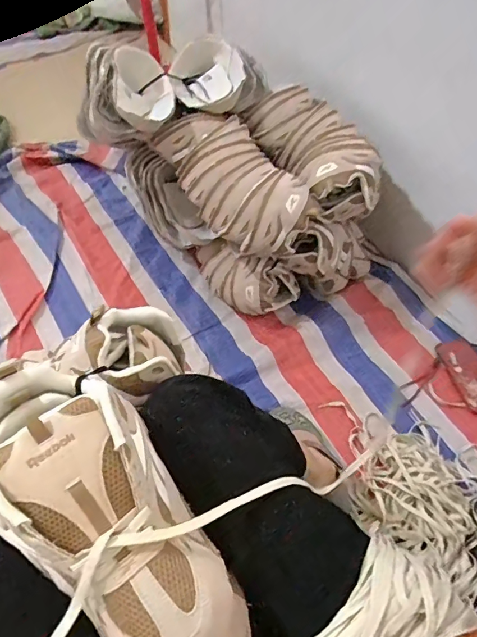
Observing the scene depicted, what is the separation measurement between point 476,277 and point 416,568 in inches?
9.75

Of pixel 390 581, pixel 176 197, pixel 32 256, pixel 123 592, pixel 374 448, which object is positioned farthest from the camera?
pixel 32 256

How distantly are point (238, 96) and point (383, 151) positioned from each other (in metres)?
0.491

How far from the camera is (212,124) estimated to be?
868mm

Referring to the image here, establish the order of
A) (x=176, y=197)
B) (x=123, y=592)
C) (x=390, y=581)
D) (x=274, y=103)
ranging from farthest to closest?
(x=176, y=197)
(x=274, y=103)
(x=390, y=581)
(x=123, y=592)

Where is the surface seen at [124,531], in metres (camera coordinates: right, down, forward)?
(-0.083, 0.154, 0.319)

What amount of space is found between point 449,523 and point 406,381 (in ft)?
0.911

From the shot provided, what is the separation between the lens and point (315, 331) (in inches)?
36.20

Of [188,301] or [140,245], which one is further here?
[140,245]

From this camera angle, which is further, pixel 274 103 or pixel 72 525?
pixel 274 103

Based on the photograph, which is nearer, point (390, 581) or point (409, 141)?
point (390, 581)

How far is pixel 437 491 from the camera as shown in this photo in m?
0.698

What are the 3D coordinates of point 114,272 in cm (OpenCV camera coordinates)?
(-29.4, -10.9, 104.2)

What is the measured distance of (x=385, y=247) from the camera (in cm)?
105.4

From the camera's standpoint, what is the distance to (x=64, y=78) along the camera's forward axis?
1689 millimetres

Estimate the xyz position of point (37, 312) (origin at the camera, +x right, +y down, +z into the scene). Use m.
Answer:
(-0.438, -0.013, 0.963)

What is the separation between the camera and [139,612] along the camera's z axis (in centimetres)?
30.5

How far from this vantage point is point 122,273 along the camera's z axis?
41.04 inches

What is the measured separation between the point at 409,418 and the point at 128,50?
900 mm

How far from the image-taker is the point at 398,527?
26.66 inches

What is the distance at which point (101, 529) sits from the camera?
318 millimetres

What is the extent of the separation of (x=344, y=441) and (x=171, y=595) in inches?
21.22

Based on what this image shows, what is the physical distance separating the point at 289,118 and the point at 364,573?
2.654ft
